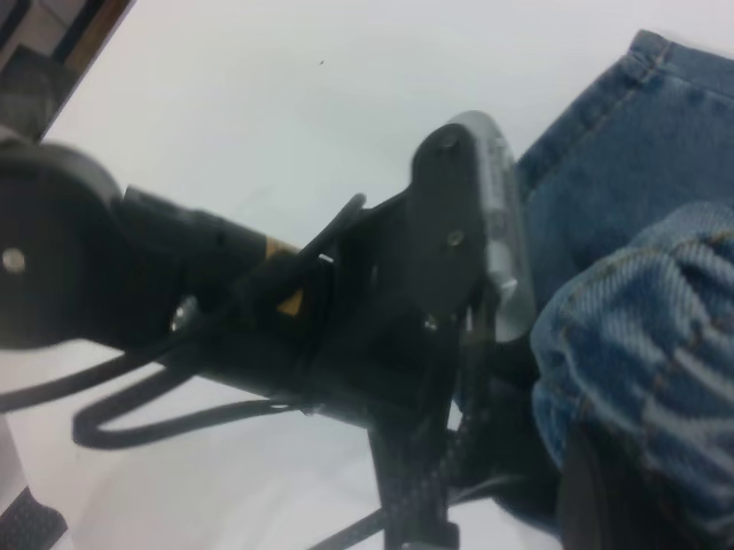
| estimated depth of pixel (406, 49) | 18.6 inches |
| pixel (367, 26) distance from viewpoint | 19.9 inches |
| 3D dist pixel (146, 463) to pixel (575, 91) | 14.5 inches |
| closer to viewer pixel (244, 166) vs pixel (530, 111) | Pixel (530, 111) |
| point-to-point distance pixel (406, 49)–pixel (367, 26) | 2.0 inches |
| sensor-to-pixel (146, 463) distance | 19.3 inches |
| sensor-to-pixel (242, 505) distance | 16.7 inches |
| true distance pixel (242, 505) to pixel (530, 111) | 11.3 inches |
